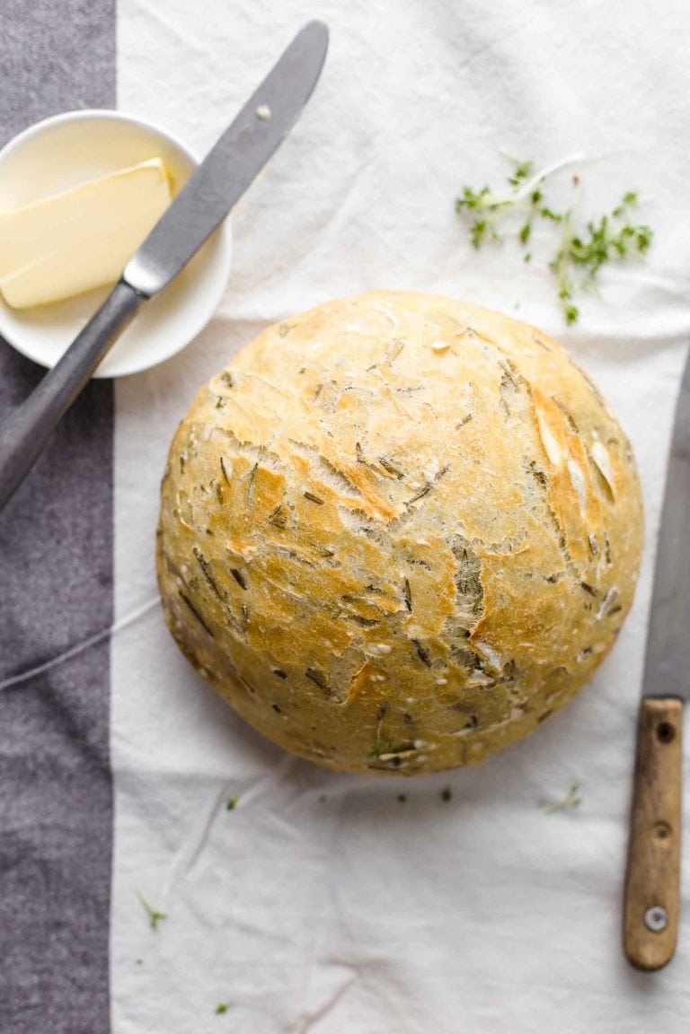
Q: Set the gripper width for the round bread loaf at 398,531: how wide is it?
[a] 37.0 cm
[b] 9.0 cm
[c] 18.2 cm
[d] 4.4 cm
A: [c]
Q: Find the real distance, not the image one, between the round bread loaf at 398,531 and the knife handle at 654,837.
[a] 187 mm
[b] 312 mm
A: [a]
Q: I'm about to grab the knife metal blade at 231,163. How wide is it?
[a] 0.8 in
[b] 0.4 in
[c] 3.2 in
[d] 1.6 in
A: [a]
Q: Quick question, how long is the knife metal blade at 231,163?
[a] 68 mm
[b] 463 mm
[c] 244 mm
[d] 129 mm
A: [d]
